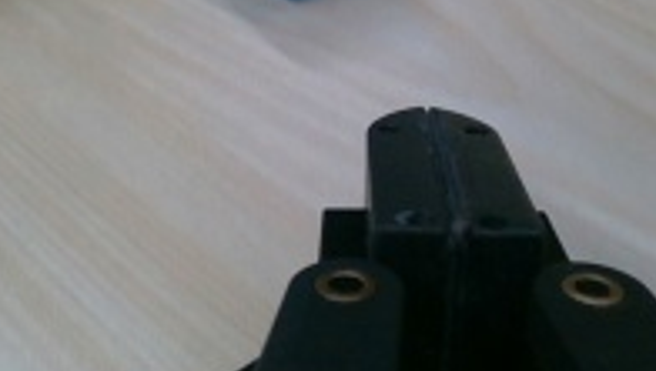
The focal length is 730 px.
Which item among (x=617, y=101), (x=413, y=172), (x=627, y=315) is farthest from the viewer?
(x=617, y=101)

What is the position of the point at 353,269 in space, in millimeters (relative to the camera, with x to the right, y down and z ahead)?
(3, 8, 75)

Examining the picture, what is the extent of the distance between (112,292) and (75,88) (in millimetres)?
61

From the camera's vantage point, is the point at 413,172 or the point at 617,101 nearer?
the point at 413,172

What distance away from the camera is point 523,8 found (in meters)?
0.183

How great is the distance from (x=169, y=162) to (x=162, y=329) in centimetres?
4.1

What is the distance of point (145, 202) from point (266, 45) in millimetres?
52

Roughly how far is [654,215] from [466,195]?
0.299ft

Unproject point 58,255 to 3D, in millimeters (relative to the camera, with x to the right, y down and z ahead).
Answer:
(-63, 16, 175)

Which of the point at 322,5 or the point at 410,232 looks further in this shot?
the point at 322,5

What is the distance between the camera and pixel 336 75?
184 millimetres

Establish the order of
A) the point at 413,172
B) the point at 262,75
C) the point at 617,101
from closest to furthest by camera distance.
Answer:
the point at 413,172, the point at 617,101, the point at 262,75

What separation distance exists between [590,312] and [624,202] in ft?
0.323

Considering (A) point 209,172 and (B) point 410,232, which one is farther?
(A) point 209,172

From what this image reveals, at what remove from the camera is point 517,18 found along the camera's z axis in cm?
18.2

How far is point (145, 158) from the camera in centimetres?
18.3

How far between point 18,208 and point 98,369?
0.048 metres

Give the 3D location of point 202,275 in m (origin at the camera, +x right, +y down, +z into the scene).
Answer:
(-0.028, 0.020, 0.167)

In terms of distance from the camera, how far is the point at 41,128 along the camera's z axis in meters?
0.193

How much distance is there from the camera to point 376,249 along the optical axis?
77 mm

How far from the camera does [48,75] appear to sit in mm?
200

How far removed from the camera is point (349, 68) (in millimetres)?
184

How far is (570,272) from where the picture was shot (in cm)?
7.3
